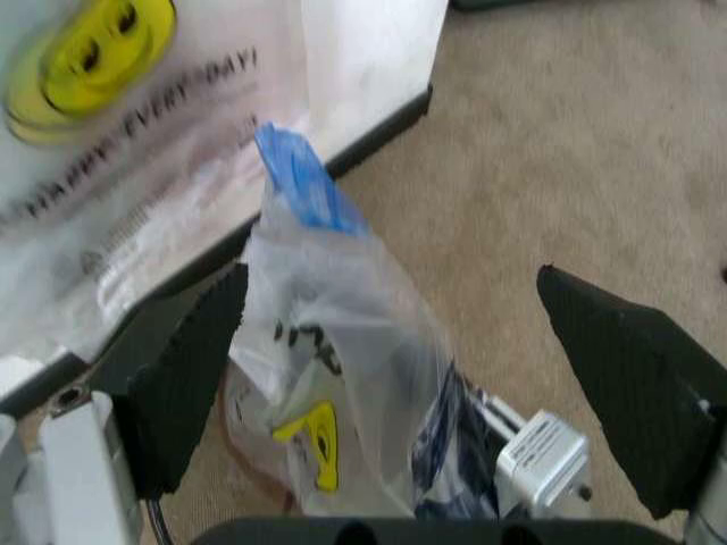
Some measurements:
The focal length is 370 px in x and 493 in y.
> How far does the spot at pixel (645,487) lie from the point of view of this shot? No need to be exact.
approximately 8 centimetres
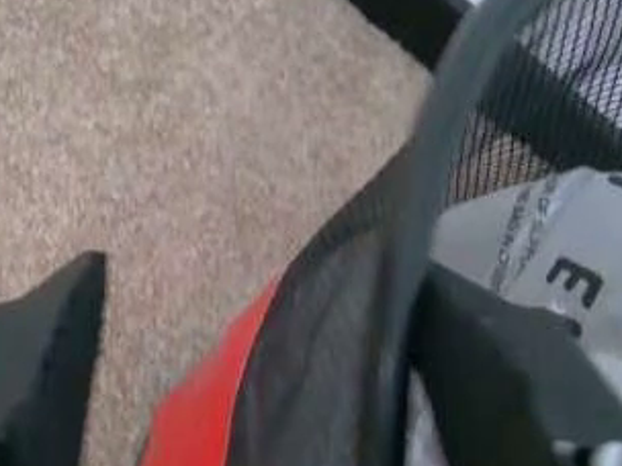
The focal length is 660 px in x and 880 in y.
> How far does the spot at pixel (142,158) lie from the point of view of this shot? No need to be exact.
approximately 39 centimetres
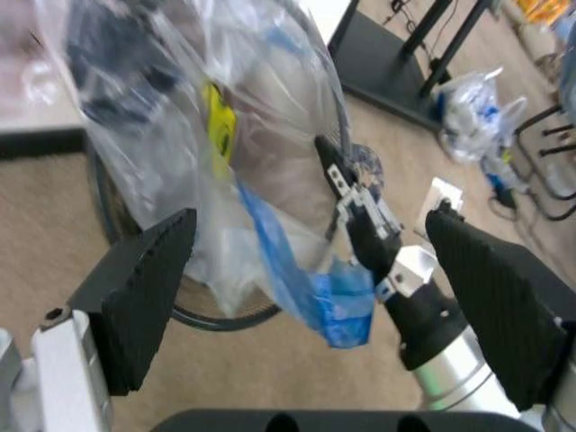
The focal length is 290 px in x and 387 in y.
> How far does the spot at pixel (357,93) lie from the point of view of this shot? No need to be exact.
approximately 112 centimetres
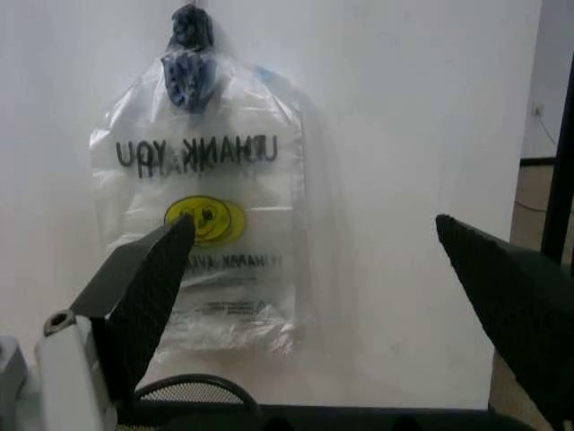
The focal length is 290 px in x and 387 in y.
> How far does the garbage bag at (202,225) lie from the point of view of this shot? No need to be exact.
approximately 48 centimetres
